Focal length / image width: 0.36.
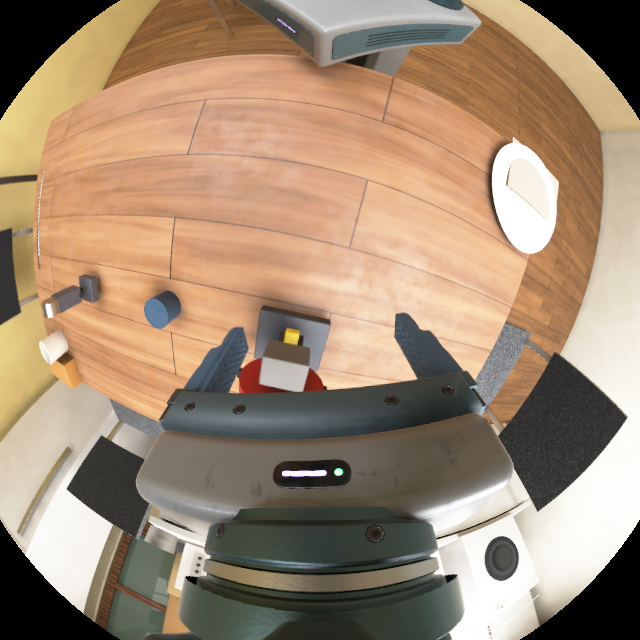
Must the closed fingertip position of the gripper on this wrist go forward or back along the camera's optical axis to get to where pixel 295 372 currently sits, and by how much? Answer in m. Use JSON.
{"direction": "forward", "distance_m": 0.044}

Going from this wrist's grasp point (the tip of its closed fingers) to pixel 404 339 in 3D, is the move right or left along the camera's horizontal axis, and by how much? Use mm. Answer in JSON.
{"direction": "right", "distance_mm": 55}

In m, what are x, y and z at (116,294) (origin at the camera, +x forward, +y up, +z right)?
(0.348, 0.055, -0.437)

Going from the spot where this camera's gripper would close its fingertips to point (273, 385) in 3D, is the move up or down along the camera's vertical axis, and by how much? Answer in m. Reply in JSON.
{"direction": "down", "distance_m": 0.056}

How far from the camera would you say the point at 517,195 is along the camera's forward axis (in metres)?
0.273

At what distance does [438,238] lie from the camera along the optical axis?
0.323m

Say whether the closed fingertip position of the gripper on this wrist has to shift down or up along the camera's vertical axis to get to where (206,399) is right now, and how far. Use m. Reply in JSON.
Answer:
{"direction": "down", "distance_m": 0.021}

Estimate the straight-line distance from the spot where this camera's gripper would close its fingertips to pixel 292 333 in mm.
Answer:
128

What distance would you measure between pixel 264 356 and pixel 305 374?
0.042 metres

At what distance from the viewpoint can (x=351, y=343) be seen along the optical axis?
396mm

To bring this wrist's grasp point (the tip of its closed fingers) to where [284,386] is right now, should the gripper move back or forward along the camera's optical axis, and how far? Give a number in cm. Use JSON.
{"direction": "forward", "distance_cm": 5.1}

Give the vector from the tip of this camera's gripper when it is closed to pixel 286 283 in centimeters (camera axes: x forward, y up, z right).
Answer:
(18.9, 6.6, -5.2)

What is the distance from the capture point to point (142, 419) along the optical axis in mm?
873

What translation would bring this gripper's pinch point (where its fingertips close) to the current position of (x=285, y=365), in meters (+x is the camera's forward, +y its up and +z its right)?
(0.041, -0.033, -0.031)

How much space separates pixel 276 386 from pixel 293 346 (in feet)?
0.145

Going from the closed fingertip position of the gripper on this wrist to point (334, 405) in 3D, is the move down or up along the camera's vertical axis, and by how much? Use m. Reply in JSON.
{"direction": "down", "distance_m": 0.018}

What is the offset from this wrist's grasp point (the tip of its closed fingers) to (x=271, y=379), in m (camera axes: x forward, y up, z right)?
(0.048, -0.049, -0.047)

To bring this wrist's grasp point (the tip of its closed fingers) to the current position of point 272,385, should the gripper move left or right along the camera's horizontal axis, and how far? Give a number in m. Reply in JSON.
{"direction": "left", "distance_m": 0.046}

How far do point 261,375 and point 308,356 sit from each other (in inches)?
1.95

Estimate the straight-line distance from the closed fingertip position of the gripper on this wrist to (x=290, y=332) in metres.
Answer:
0.129
